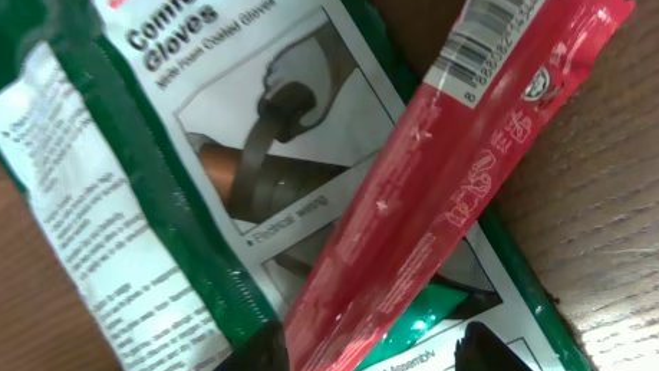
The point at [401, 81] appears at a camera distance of 11.3 cm.
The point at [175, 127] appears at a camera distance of 13.1 cm.
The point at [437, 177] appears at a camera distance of 9.9 cm.
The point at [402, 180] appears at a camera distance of 10.1 cm.
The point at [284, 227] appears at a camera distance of 12.3 cm.
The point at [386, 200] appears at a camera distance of 10.3 cm.
